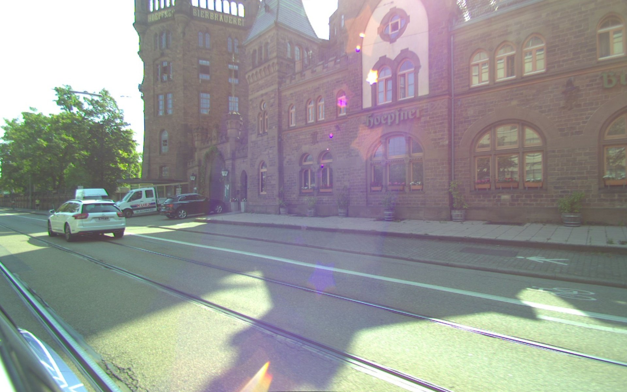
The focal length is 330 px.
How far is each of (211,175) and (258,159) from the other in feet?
46.1

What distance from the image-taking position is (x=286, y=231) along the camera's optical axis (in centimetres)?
1403

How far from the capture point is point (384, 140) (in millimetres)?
15673

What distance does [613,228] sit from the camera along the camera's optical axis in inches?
393

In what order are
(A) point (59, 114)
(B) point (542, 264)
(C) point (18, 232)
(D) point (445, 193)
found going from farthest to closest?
(A) point (59, 114) > (C) point (18, 232) > (D) point (445, 193) > (B) point (542, 264)

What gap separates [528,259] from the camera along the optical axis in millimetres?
7559

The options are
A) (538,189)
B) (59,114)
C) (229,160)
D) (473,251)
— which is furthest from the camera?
(59,114)

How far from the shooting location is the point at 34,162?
46.8 m

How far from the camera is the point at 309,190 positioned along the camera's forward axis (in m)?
19.4

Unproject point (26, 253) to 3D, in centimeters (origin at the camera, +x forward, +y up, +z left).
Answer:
(900, -158, 779)

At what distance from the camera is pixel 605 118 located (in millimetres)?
10661

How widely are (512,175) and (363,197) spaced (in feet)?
21.0

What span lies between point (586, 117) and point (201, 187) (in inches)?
1058

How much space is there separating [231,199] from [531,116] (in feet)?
63.7

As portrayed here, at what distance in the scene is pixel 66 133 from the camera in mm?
51201

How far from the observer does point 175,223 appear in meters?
19.5

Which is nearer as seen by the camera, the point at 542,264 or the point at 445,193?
the point at 542,264

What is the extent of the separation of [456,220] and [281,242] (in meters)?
7.17

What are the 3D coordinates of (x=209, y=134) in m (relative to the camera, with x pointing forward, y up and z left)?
(34.46, 6.21, 10.48)

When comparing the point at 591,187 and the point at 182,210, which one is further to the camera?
the point at 182,210

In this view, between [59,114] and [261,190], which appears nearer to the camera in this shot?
[261,190]

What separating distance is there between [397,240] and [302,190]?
987cm

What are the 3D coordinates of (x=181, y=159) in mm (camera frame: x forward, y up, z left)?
(33027, 3520, 12882)
